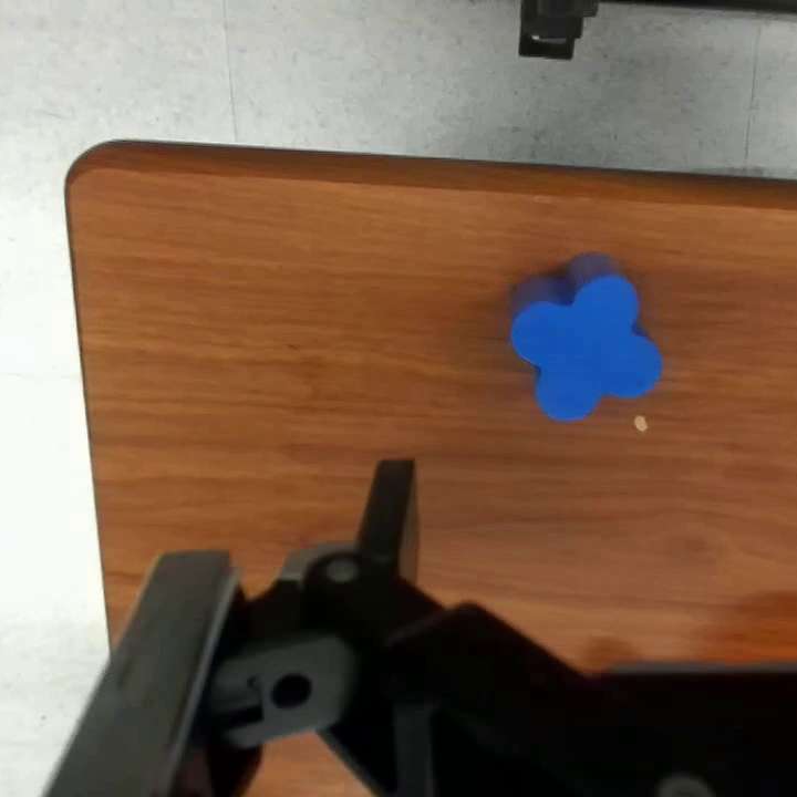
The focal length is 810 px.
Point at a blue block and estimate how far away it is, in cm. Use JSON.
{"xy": [587, 347], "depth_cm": 22.5}
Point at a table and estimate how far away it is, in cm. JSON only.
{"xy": [286, 331], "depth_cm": 26.7}
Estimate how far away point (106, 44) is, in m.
0.961
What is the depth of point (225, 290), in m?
0.264
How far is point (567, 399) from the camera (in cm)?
23.0
